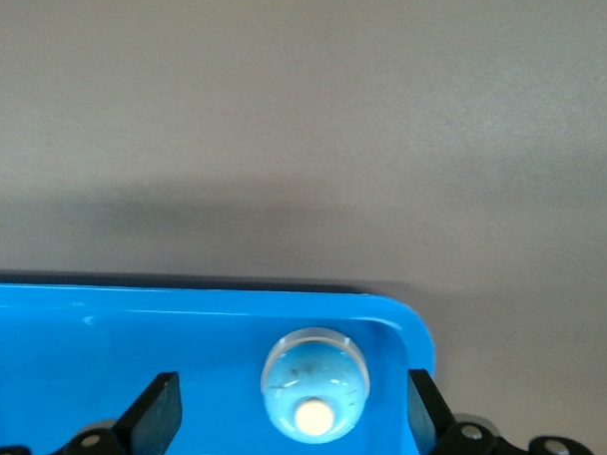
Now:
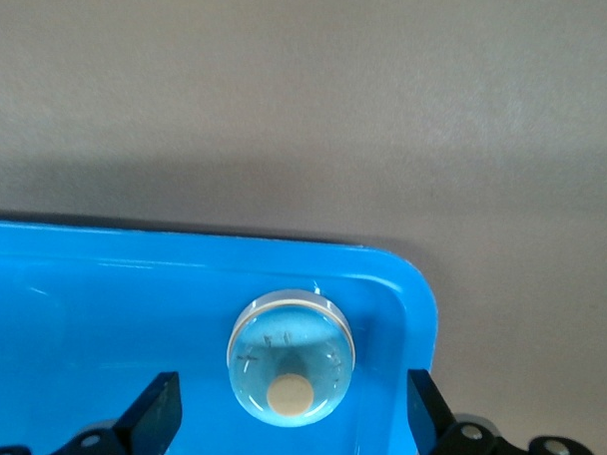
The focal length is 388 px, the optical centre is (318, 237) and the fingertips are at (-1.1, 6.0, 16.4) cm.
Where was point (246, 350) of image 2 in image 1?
[276, 380]
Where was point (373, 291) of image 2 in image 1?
[381, 329]
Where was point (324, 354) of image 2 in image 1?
[341, 382]
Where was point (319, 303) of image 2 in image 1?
[337, 339]
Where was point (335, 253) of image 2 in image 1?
[345, 301]
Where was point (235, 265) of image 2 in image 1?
[265, 313]
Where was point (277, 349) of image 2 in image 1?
[301, 379]
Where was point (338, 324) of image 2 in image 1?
[353, 357]
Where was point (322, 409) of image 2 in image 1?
[343, 428]
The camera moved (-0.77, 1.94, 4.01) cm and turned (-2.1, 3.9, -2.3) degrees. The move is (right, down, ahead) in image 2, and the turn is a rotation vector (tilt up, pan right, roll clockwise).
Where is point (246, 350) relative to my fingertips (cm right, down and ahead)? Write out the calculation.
Same point in image 1: (276, 380)
Lens distortion: small, but the point shifts too little to triangulate reliably
Depth by eye ≈ 17.0 cm
Right of the camera = (x − centre x) × depth ÷ focal length = (246 − 318) × 17.0 ÷ 388 = -3.2 cm
Down from the camera = (y − centre y) × depth ÷ focal length = (350 − 237) × 17.0 ÷ 388 = 5.0 cm
From the fingertips = (right, down, depth) − fingertips = (-3.2, 5.0, 17.0) − (-1.1, 6.0, 16.4) = (-2.1, -1.0, 0.6) cm
Is that point where the fingertips would close? maybe
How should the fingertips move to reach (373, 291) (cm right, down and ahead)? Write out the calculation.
Same point in image 1: (381, 329)
Lens distortion: small
With the camera's turn undone = (381, 329) rotated by (2.1, -3.9, 2.3) degrees = (350, 315)
Disparity in y = 315 − 291 = 24 px
Pixels from centre = 315 − 237 = 78 px
Depth = (focal length × move down − pixels from centre × move ahead) ÷ disparity = (388 × 1.94 − 78 × 4.01) ÷ 24 = (752.72 − 312.78) ÷ 24 = 439.94 ÷ 24 = 18.3 cm
Right of the camera = (x − centre x) × depth ÷ focal length = (373 − 318) × 18.3 ÷ 388 = 2.6 cm
Down from the camera = (y − centre y) × depth ÷ focal length = (291 − 237) × 18.3 ÷ 388 = 2.5 cm
From the fingertips = (right, down, depth) − fingertips = (2.6, 2.5, 18.3) − (-1.1, 6.0, 16.4) = (3.7, -3.5, 1.9) cm
Is that point where the fingertips would close? no
